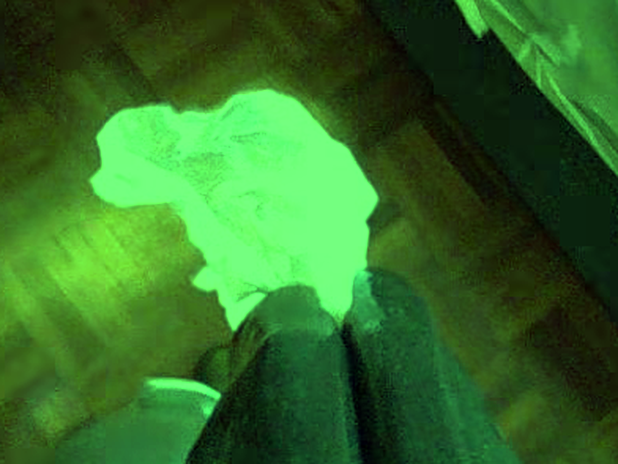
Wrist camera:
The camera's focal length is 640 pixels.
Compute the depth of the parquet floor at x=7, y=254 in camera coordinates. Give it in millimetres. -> 616
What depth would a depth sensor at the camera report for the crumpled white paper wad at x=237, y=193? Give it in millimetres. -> 107
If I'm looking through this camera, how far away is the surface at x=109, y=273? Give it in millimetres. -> 619
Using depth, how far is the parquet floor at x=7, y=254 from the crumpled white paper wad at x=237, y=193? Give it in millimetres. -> 585
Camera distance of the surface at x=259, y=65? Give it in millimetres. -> 654
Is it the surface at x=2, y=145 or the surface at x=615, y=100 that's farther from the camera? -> surface at x=2, y=145
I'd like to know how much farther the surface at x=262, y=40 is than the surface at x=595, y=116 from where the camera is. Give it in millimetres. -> 295
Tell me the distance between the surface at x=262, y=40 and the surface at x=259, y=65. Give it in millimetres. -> 27
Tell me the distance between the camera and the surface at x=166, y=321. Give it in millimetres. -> 609
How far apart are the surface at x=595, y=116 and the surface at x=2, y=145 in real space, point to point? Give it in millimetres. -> 542
